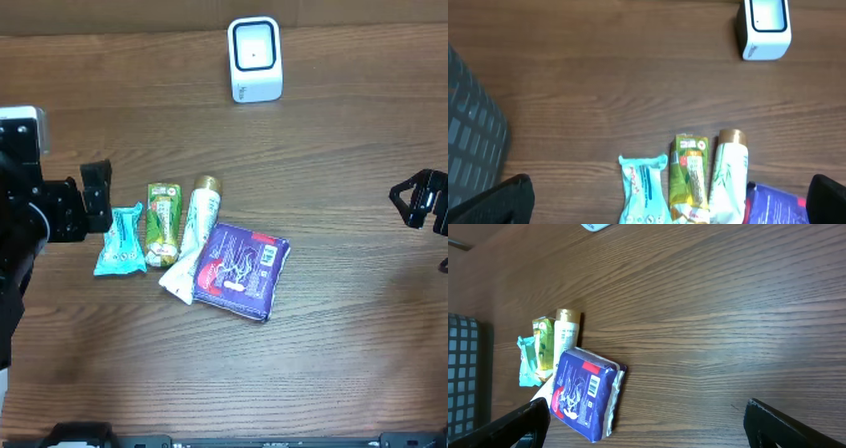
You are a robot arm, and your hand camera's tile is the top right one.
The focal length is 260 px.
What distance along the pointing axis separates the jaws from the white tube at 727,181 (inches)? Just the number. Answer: 8.8
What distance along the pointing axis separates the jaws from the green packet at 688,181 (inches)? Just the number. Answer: 8.6
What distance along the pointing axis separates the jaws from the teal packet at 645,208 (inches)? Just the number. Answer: 7.7
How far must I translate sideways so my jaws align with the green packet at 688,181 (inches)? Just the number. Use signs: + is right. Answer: 1.3
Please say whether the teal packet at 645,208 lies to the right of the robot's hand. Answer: no
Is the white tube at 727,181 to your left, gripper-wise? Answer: no
